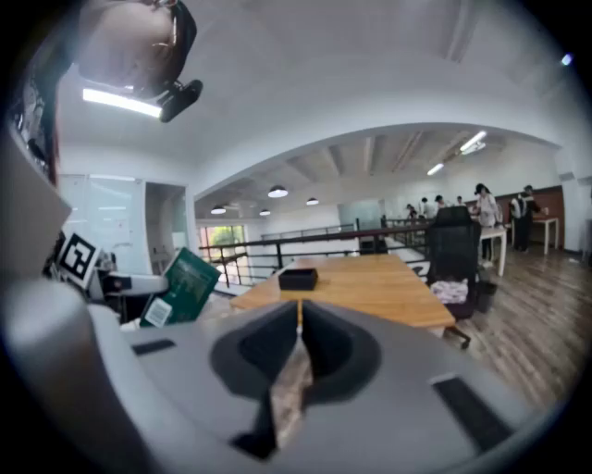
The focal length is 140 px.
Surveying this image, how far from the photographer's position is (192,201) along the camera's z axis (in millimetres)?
2615

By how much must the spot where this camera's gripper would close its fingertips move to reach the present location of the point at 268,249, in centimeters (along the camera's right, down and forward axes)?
(-173.9, 92.8, 728.4)

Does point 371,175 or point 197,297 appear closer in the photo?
point 197,297

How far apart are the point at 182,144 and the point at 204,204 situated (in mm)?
3474

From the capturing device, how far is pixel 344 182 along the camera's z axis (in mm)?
6626

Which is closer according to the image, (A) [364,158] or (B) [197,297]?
(B) [197,297]

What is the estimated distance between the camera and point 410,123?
108.4cm

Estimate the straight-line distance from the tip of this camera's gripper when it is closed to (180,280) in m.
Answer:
0.210

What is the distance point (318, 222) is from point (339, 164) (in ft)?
10.148

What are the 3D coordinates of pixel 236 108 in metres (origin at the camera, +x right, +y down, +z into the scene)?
(-1.246, -2.363, 2.026)

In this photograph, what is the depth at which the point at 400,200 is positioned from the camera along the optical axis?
5640mm

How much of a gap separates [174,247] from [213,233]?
3756 millimetres

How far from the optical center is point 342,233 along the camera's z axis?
155.1 centimetres

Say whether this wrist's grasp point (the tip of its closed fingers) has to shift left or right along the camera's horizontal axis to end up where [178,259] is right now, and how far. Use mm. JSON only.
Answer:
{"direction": "left", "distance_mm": 198}

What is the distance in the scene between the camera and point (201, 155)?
2.621 m

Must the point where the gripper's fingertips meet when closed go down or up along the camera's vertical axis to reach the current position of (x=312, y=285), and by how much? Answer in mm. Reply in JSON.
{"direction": "down", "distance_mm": 238}

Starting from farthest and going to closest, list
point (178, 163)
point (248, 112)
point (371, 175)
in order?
point (371, 175) > point (178, 163) > point (248, 112)

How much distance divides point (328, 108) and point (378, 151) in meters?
4.002

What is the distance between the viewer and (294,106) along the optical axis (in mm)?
1628

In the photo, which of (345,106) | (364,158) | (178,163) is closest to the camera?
(345,106)

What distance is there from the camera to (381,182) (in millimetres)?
5948

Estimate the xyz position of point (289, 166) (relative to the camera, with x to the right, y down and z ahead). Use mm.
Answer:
(-422, -2497, 5045)

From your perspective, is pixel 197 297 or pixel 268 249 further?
pixel 268 249

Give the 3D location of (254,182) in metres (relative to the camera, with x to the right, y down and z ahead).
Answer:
(-2.111, -2.221, 6.018)

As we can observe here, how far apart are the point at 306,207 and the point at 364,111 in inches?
245.00

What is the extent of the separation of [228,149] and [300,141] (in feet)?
4.842

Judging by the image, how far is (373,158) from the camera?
4.883m
